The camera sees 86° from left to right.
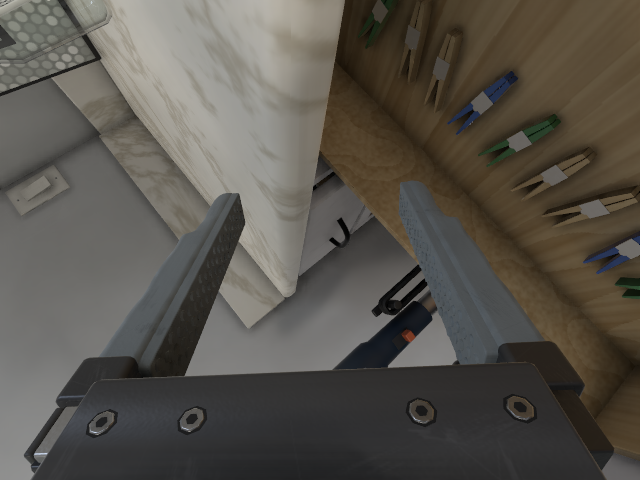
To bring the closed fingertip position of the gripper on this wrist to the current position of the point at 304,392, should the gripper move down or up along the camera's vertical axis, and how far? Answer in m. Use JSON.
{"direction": "down", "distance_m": 0.044}

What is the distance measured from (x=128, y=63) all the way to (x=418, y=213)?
47.5 centimetres

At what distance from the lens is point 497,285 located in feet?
0.31

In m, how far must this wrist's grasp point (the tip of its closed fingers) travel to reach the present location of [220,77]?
0.10

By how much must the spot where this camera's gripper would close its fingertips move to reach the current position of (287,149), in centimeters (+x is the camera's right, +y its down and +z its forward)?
(-1.9, -3.5, 3.3)

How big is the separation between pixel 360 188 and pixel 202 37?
0.22m

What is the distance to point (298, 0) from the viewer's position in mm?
114

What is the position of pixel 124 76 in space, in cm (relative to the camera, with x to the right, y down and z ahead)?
(-32.3, -27.0, 57.1)

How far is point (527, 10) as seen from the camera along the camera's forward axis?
0.23 m

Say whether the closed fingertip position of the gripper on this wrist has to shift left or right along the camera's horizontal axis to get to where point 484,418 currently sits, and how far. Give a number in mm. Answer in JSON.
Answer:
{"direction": "right", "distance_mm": 25}

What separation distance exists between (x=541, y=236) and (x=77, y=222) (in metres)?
0.94

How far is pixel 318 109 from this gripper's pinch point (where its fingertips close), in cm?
5.2

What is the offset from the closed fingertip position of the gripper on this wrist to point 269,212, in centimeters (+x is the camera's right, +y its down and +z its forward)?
(-4.8, -0.8, 16.0)

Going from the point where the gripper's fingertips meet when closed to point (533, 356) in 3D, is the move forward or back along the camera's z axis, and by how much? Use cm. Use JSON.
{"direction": "back", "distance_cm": 9.5}

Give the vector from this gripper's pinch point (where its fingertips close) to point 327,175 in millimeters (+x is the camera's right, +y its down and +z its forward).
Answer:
(9, -61, 257)

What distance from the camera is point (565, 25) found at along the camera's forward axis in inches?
8.47

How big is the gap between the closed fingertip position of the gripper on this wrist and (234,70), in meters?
0.08

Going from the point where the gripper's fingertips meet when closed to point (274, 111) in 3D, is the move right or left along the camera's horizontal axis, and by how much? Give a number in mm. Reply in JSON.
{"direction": "left", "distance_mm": 23}

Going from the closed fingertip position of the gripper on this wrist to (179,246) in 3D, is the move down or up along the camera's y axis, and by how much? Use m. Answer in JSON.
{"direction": "down", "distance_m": 0.020}

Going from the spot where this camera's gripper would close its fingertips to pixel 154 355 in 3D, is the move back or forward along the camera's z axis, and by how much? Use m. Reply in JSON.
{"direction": "back", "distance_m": 0.085}
